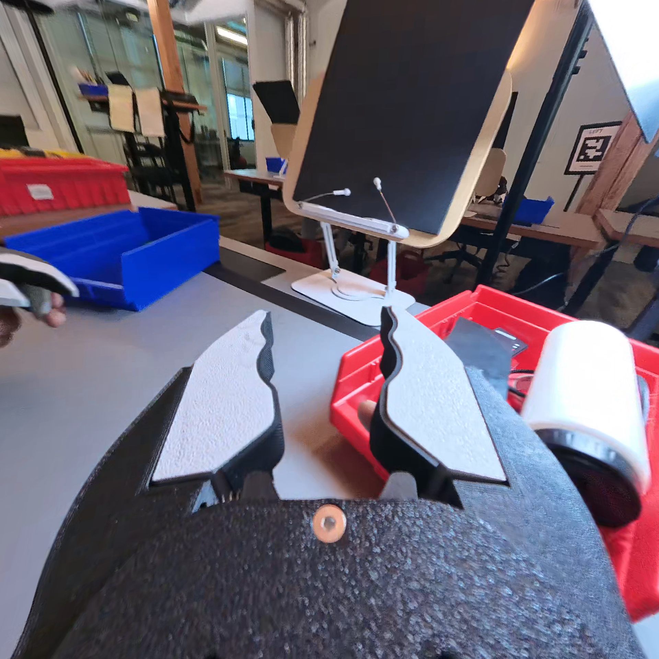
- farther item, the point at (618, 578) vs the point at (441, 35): point at (441, 35)
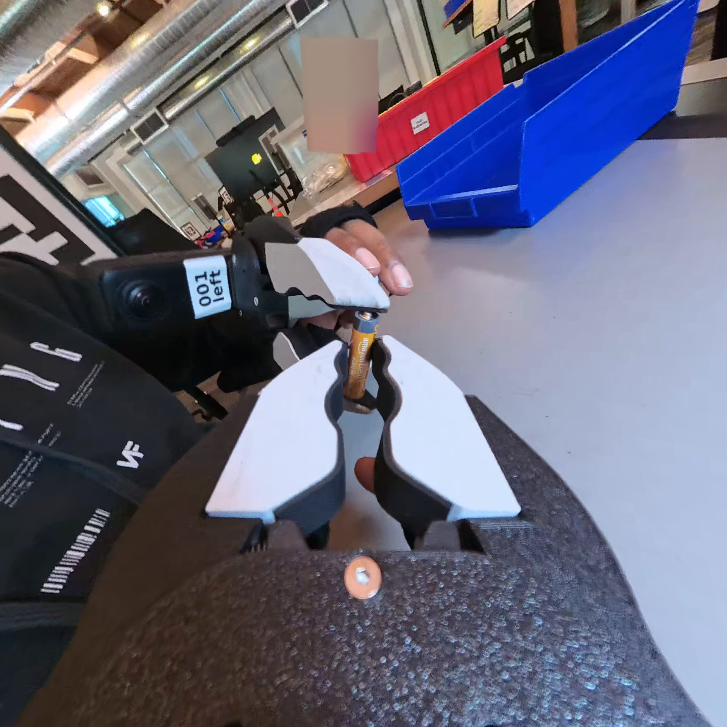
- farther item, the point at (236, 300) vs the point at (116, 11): point at (116, 11)
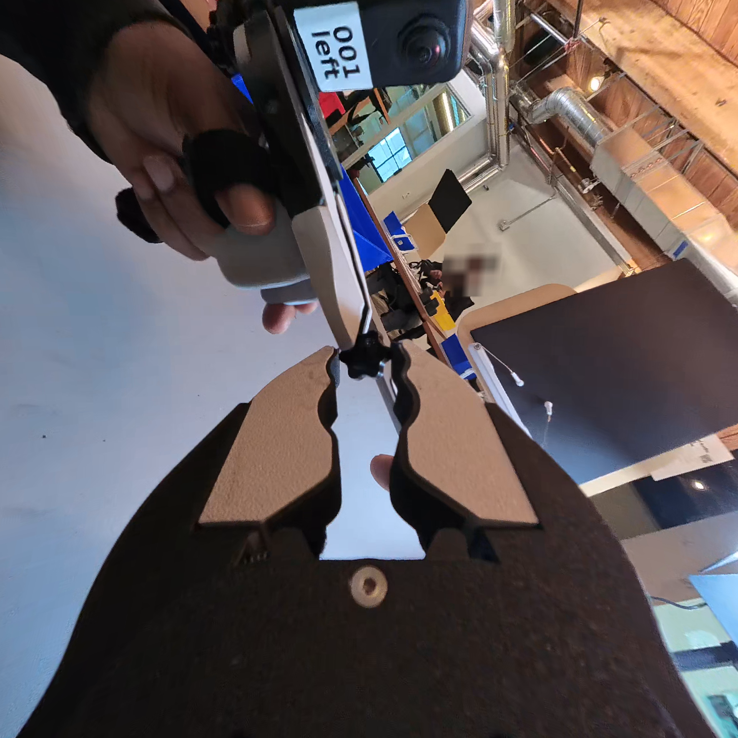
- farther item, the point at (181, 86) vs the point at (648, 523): point at (648, 523)
